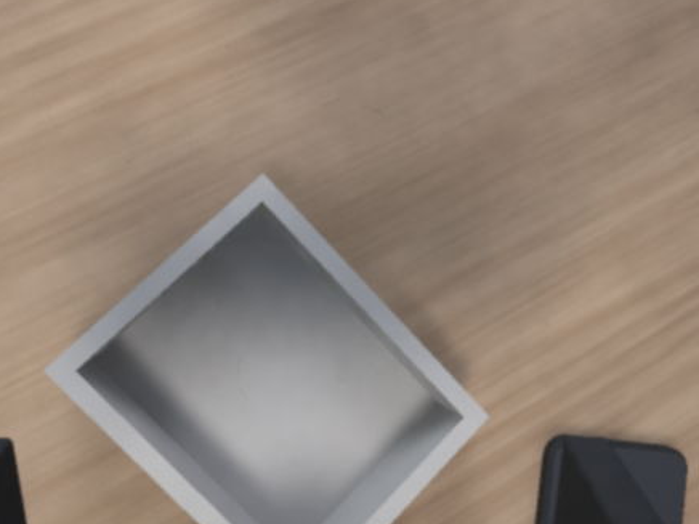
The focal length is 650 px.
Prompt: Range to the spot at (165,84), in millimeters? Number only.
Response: 262

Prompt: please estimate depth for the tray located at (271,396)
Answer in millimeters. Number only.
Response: 264

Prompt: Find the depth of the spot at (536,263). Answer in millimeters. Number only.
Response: 292

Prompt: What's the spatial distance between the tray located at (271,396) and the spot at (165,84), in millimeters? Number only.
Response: 134

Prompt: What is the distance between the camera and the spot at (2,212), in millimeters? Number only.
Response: 249

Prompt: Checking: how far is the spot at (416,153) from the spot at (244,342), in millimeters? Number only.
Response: 109

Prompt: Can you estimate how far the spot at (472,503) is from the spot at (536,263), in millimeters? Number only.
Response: 109

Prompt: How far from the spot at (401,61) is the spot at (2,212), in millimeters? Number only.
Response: 173

